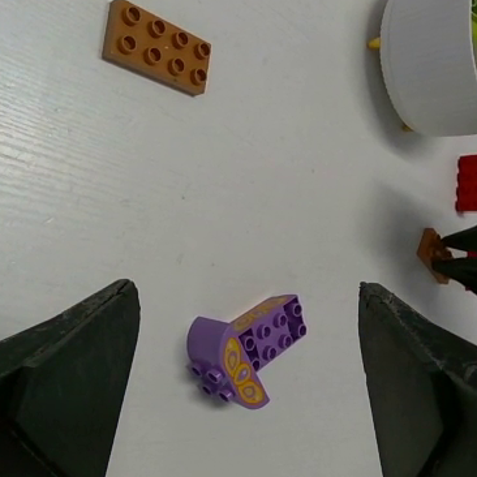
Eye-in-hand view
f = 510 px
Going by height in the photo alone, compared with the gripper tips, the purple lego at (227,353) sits lower.
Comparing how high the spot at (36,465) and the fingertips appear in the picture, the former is lower.
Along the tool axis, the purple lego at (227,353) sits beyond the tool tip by 5.4 centimetres.
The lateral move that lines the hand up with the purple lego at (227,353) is 1.7 centimetres left.
